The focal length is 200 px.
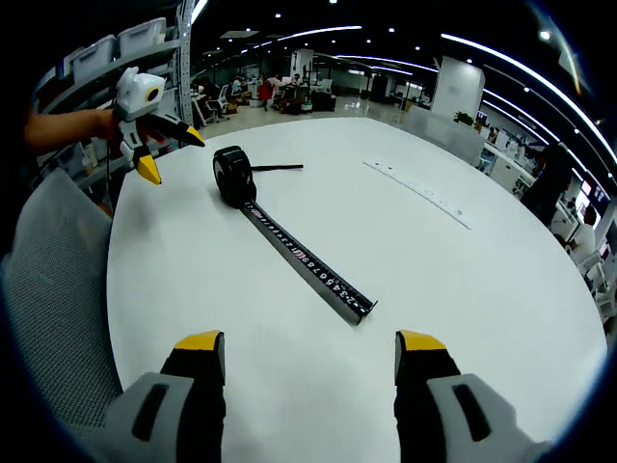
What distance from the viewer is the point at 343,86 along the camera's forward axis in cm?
483.0

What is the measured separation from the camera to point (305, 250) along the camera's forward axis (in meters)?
0.24

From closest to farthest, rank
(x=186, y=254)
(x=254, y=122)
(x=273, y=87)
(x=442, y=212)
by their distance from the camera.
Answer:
1. (x=186, y=254)
2. (x=442, y=212)
3. (x=254, y=122)
4. (x=273, y=87)

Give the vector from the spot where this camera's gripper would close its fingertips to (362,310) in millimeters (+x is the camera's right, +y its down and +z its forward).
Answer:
(43, 8, 63)

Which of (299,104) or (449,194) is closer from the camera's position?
(449,194)

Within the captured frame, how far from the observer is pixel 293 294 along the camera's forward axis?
21.0 cm

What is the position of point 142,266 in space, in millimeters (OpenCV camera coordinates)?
(-241, 38, 206)

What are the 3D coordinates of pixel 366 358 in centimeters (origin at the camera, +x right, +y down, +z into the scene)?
(4.9, 11.2, 16.4)

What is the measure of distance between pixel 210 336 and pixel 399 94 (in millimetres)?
7024

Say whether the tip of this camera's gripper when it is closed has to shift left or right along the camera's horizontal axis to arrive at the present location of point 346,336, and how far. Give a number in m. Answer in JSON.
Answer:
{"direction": "right", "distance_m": 0.027}

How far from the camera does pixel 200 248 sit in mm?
242

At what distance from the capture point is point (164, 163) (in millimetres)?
438

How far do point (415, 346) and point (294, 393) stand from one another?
0.12 m

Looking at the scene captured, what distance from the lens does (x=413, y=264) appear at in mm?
252

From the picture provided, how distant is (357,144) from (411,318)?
55.6 cm

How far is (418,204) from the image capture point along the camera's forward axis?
36.3 cm

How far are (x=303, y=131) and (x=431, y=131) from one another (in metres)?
0.71

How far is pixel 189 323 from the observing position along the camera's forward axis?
16.9cm

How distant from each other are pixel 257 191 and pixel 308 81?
18.158 ft

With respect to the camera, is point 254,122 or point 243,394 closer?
point 243,394

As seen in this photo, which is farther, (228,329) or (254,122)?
(254,122)

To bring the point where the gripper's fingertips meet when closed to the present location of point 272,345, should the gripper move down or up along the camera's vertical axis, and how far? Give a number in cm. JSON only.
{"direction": "down", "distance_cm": 3.7}

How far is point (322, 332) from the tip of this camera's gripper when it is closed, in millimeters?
63

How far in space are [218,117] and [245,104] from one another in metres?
1.38

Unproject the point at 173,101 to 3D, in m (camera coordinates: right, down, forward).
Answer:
(-0.845, -0.820, 0.779)

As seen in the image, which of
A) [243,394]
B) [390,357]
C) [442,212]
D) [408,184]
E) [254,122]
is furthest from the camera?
[254,122]

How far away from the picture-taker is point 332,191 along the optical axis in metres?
0.36
